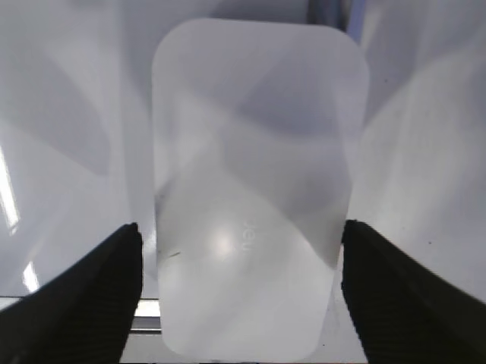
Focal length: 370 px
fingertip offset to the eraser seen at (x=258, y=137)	Right: 5 millimeters, up: 35 millimeters and forward: 6 millimeters
